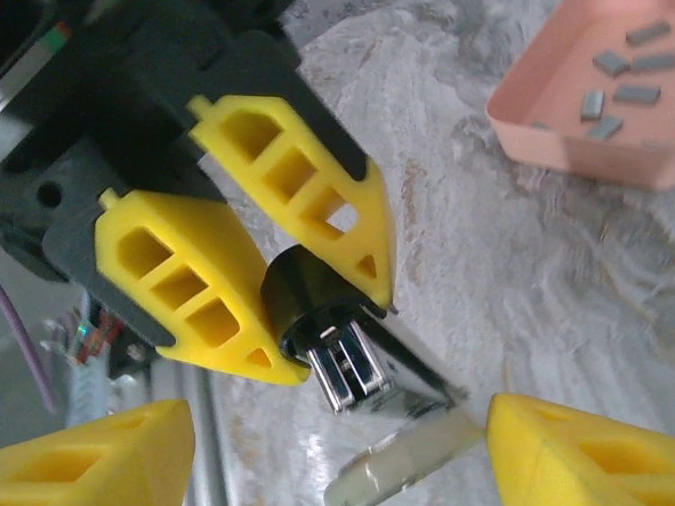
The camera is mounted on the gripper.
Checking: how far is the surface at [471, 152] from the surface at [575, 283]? 13.9 cm
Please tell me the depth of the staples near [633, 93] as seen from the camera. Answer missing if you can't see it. 30.8 cm
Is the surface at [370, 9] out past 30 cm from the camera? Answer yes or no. yes
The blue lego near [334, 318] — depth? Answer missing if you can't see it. missing
